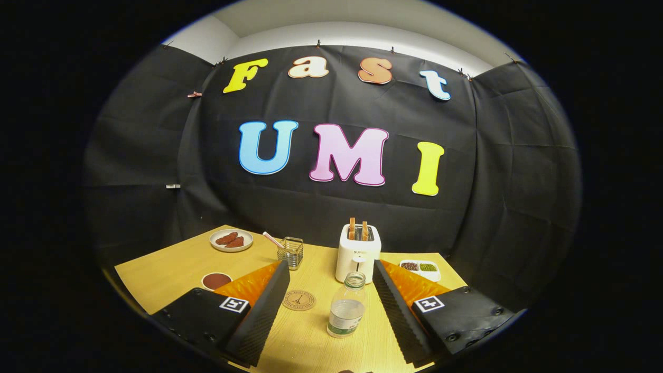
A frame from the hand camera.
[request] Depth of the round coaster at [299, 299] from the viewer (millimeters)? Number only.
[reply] 346
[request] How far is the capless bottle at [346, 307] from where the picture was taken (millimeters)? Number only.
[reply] 204
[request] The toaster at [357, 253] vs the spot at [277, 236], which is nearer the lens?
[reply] toaster at [357, 253]
